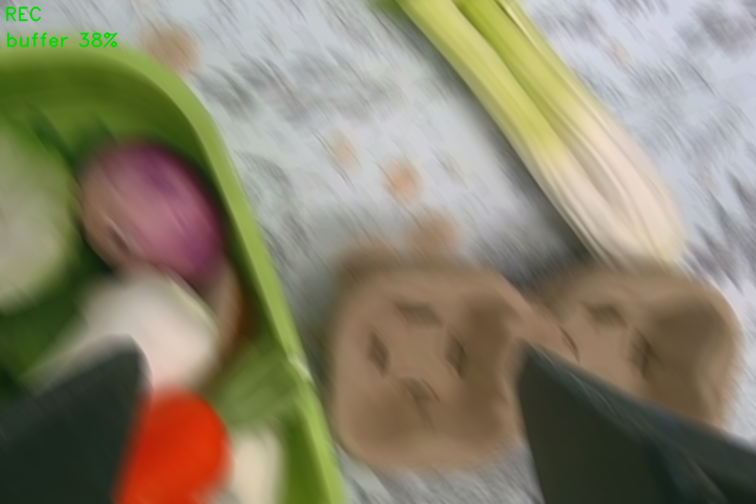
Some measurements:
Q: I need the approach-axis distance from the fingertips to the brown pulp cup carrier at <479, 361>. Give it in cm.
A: Approximately 10.7 centimetres
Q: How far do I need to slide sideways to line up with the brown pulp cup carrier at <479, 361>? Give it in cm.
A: Right 7.8 centimetres
